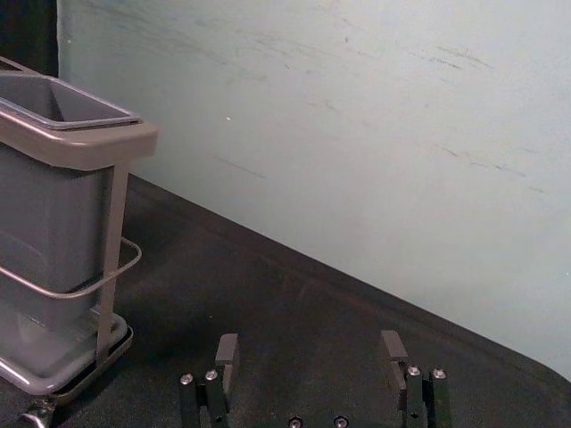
Which has the lower depth value, the spot at pixel (516, 362) or the spot at pixel (483, 79)?
the spot at pixel (516, 362)

For the log: distance between the spot at pixel (483, 79) and the spot at pixel (515, 358)?
41.2 cm

Tell me the distance from the viewpoint to the spot at pixel (154, 139).
17.5 cm

Less than 89 cm from the camera: is that where the spot at pixel (515, 358) is?
yes

What's the z-distance of the spot at pixel (206, 145) from the camera?
74.1 cm

Between the spot at pixel (142, 45) and the spot at pixel (196, 267), what's closest to the camera?
the spot at pixel (196, 267)

